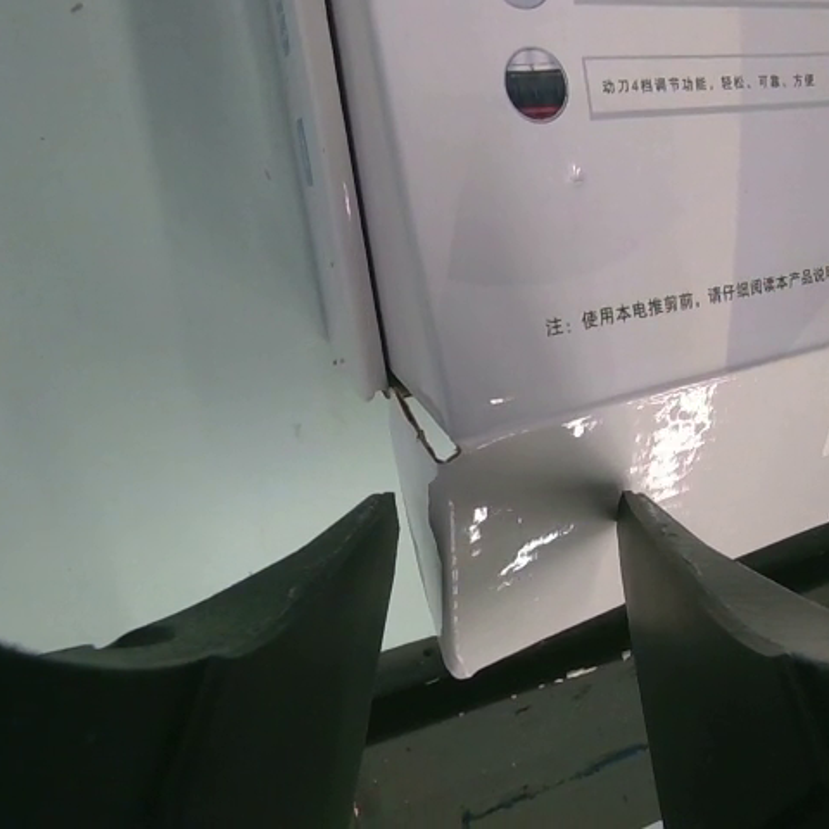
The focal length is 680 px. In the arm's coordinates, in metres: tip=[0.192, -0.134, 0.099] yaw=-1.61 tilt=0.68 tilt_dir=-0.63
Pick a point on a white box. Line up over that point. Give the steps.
White box: at (645, 225)
Going straight down, the gripper lands at: (498, 482)
Offset right in the image ≈ 0.030 m
Offset up in the image ≈ 0.054 m
Image right, in the arm's axes = (cos(yaw), sin(yaw)) = (cos(-1.61), sin(-1.61)) = (-0.039, -0.999)
Image up, in the arm's axes = (-sin(yaw), cos(yaw)) = (0.999, -0.039)
Move = offset right × image right + offset up × image up = 0.030 × (-0.039, -0.999) + 0.054 × (0.999, -0.039) = (0.053, -0.032) m
New position = tip + move = (0.192, -0.134) + (0.053, -0.032) = (0.245, -0.166) m
Length of the move = √(0.053² + (-0.032)²) = 0.062 m
Already lined up (within 0.02 m)? 0.062 ≥ 0.02, so no
